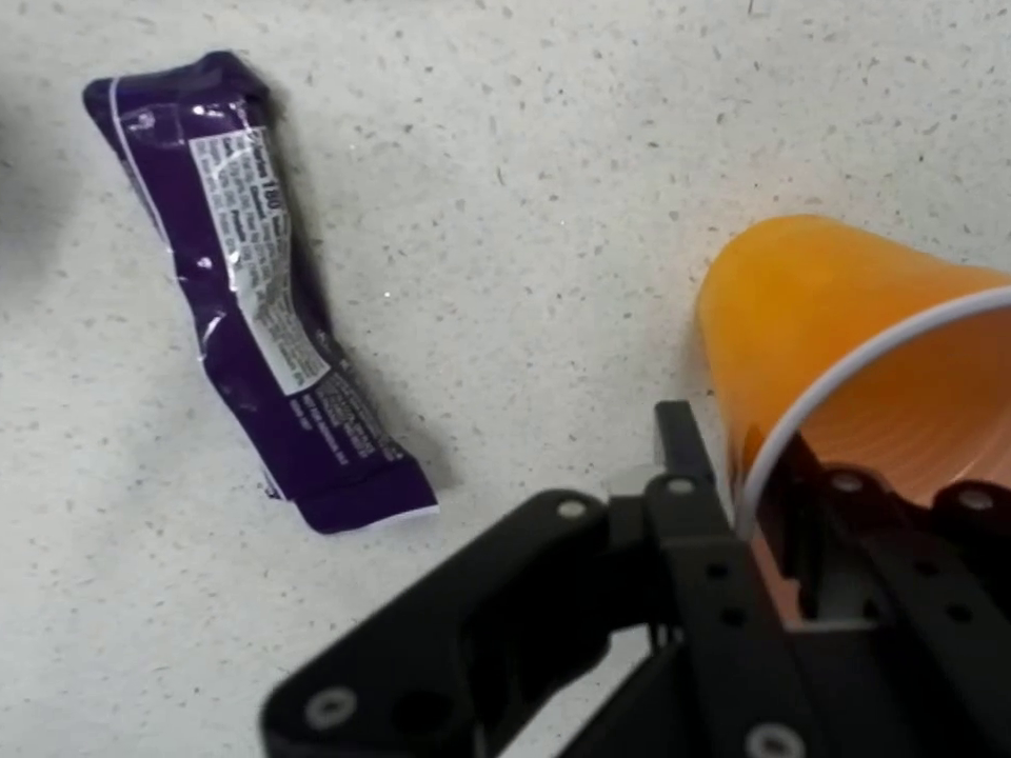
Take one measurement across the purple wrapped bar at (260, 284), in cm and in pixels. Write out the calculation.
True span ~ 14.0 cm
Edges: (164, 71), (369, 525)
Span in the image = sqrt((369 - 164)**2 + (525 - 71)**2) = 498 px
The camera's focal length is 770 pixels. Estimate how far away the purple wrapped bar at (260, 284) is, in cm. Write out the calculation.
Distance from the camera = focal length * true span / span in the image = 770 * 14.0 / 498 = 21.6 cm
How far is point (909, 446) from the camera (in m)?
0.201
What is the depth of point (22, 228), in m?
0.221
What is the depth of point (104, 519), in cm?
26.6
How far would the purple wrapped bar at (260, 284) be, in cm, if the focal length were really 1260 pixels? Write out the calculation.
Distance from the camera = focal length * true span / span in the image = 1260 * 14.0 / 498 = 35.4 cm
